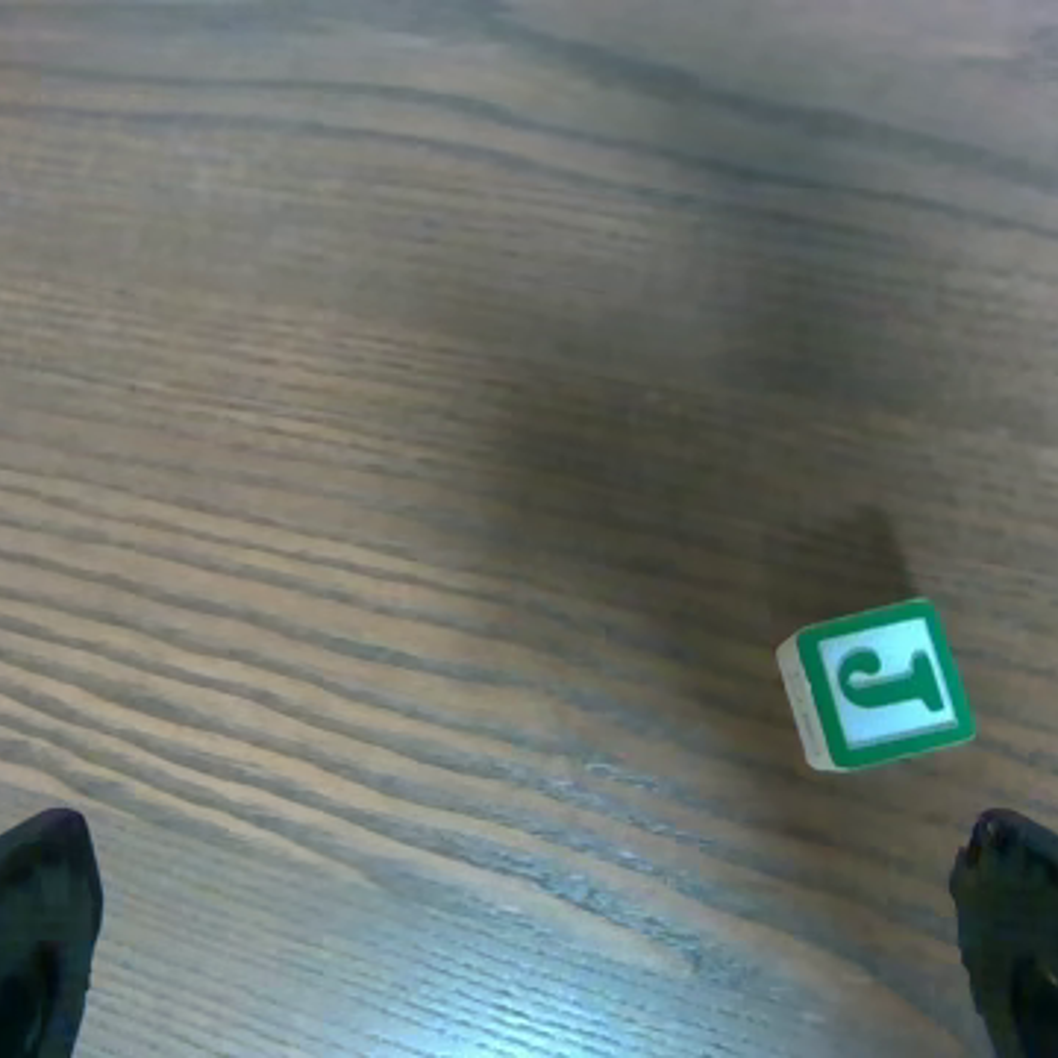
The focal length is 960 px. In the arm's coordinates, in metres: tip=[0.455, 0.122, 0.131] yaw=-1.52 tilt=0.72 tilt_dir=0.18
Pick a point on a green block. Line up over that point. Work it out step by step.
Green block: at (868, 662)
Where the gripper would land: (579, 819)
Offset right in the image ≈ 0.062 m
Offset up in the image ≈ 0.033 m
Image right, in the arm's axes = (cos(yaw), sin(yaw)) = (cos(-1.52), sin(-1.52)) = (0.051, -0.999)
Image up, in the arm's axes = (-sin(yaw), cos(yaw)) = (0.999, 0.051)
Move = offset right · image right + offset up · image up = 0.062 · (0.051, -0.999) + 0.033 · (0.999, 0.051) = (0.036, -0.060) m
Goal = tip + move = (0.455, 0.122) + (0.036, -0.060) = (0.491, 0.062) m
Distance to move = √(0.036² + (-0.060)²) = 0.070 m
Lined up already (within 0.02 m)? 0.070 ≥ 0.02, so no
